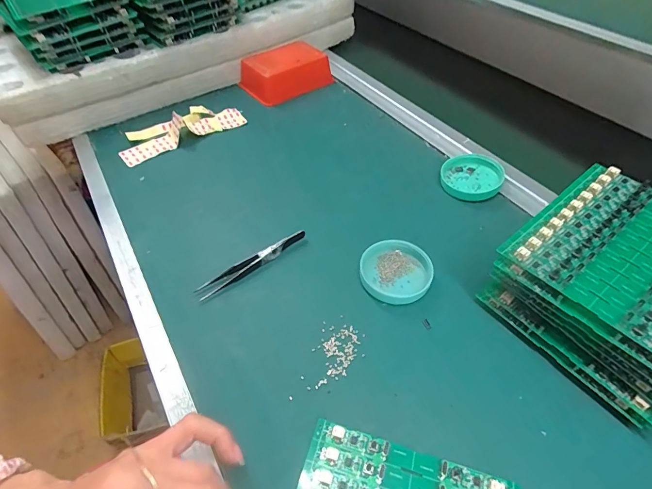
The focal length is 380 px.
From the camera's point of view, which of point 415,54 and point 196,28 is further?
point 415,54

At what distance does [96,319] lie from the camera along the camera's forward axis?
1087 millimetres

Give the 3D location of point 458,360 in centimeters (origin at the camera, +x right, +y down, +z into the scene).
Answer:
(10.5, 9.1, 30.2)

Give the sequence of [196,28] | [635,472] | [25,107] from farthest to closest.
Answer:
[196,28], [25,107], [635,472]

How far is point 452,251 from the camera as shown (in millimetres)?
387

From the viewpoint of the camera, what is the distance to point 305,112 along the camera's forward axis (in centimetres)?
54.0

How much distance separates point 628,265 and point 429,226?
6.86 inches

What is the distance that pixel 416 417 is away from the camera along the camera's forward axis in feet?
0.91

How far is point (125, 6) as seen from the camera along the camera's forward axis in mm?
512

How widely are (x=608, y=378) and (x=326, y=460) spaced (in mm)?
202

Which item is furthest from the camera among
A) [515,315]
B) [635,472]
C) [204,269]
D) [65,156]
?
[65,156]

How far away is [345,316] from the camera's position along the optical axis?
1.079 ft

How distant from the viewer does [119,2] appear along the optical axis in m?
0.51

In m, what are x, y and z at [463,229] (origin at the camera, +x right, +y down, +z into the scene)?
(0.144, -0.016, 0.401)

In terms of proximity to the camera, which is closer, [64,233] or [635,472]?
[635,472]

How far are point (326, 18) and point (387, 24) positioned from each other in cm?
13.1

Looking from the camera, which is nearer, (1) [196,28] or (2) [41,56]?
(2) [41,56]

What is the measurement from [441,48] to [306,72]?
11.48 inches

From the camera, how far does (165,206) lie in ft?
1.41

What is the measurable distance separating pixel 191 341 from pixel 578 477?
29.1 cm

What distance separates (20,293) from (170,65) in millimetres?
721

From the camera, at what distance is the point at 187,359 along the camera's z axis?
30.5cm

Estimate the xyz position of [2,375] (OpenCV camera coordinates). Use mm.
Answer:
(-961, 389, 1137)
